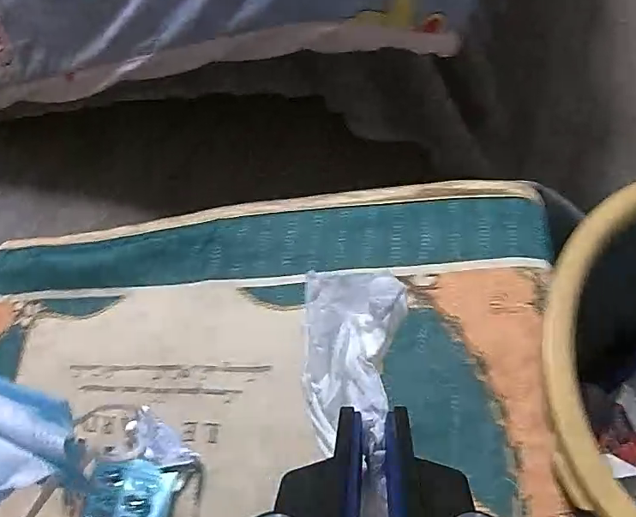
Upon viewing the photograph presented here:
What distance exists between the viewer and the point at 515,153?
672 mm

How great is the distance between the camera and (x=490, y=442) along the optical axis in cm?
25.4

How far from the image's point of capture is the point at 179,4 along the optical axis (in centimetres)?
49.9

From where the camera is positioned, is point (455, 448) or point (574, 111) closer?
point (455, 448)

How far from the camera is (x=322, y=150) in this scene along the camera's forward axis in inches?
30.21

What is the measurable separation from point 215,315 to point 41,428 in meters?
0.230

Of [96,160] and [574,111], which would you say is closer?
[574,111]

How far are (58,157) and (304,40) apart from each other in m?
0.764

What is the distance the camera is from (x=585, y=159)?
0.637 meters

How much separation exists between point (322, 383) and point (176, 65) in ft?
1.751

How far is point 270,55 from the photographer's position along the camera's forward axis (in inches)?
19.27

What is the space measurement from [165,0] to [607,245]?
0.490 metres

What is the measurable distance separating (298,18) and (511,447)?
1.214 ft

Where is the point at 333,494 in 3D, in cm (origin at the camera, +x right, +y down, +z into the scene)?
(0.2, 4.1, 8.6)

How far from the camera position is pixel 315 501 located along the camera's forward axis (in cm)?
8.4

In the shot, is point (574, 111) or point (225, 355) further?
point (574, 111)

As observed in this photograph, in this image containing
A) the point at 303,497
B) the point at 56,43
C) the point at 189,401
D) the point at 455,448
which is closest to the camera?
the point at 303,497

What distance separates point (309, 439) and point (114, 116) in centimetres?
92.5

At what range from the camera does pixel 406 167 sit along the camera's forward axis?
2.311 feet

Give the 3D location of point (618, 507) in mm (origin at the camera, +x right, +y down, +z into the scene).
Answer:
(134, 111, 190)

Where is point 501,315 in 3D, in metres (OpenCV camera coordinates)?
(0.107, 0.032, 0.293)

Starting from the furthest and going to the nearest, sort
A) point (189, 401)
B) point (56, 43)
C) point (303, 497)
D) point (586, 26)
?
1. point (586, 26)
2. point (56, 43)
3. point (189, 401)
4. point (303, 497)

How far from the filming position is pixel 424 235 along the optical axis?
0.341 meters
